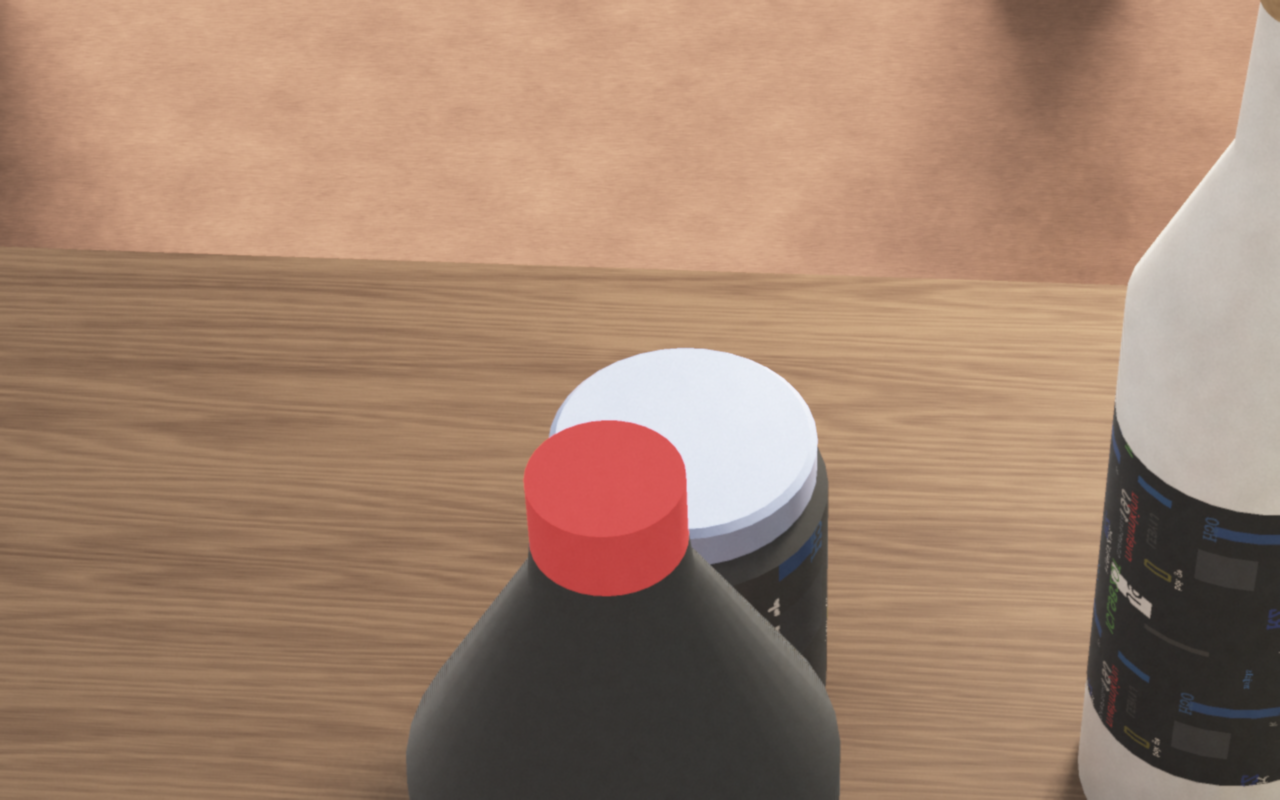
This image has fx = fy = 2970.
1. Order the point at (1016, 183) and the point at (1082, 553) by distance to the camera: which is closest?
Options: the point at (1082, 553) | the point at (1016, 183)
the point at (1082, 553)
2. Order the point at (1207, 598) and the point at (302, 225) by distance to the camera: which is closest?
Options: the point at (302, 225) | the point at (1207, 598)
the point at (1207, 598)
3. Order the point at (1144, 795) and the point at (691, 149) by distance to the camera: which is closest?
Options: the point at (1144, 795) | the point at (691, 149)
the point at (1144, 795)
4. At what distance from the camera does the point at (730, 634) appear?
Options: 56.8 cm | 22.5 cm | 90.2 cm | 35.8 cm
56.8 cm
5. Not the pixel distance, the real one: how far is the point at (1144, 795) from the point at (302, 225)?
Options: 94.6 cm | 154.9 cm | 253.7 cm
154.9 cm
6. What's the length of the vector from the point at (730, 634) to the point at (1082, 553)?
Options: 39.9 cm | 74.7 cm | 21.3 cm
39.9 cm
